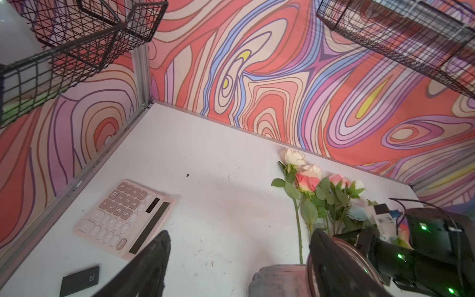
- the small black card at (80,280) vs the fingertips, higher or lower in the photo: lower
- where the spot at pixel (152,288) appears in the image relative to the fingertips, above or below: below
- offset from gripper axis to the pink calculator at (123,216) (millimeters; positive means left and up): 226, -175
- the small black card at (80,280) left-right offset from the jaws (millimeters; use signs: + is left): 255
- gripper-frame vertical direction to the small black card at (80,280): down
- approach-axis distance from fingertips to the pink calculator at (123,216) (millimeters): 176
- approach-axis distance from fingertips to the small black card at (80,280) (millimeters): 90
